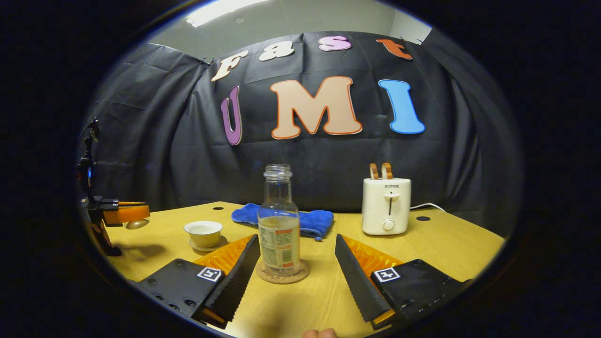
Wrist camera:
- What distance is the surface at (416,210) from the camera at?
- 20.5 inches
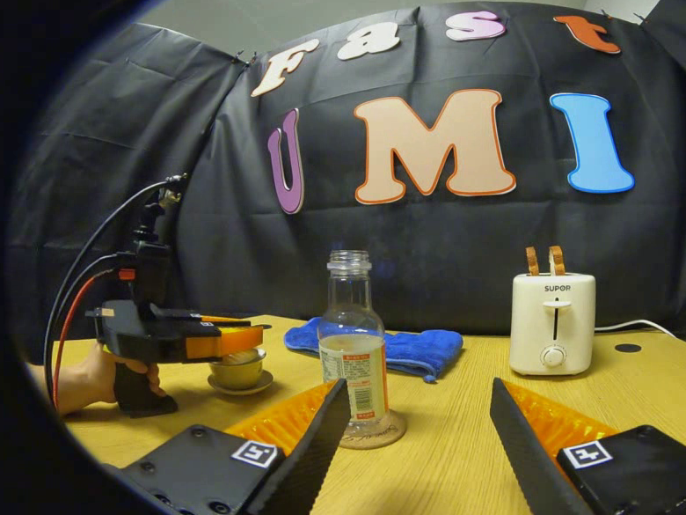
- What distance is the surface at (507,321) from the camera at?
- 21.7 inches
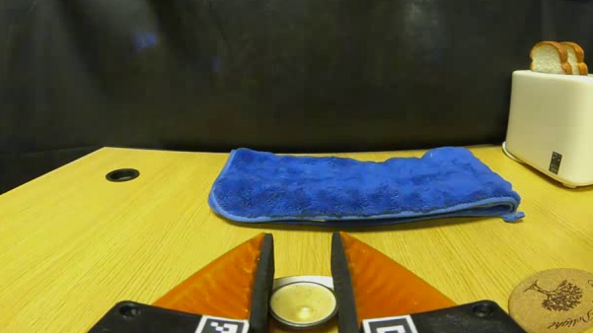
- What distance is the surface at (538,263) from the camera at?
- 7.9 inches
